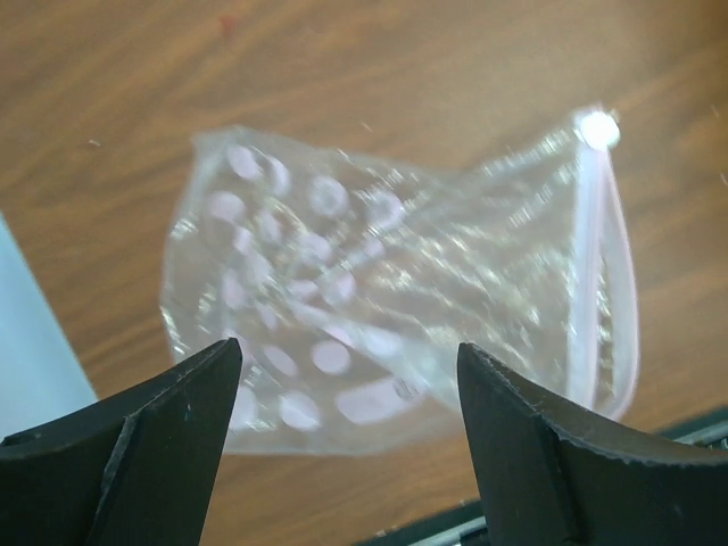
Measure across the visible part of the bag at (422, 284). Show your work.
True size ≈ 36.0 cm
Endpoints: (162, 298), (632, 273)
Size in pixels = √((632 − 162)² + (298 − 273)²) = 471 px
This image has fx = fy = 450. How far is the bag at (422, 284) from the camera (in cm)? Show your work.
Distance from the camera = focal length × true size ÷ size in pixels = 450 × 36.0 ÷ 471 = 34.4 cm
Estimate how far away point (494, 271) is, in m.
0.330
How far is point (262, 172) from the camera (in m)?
0.334
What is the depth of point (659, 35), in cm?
30.1
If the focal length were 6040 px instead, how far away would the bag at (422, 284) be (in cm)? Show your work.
Distance from the camera = focal length × true size ÷ size in pixels = 6040 × 36.0 ÷ 471 = 461.7 cm
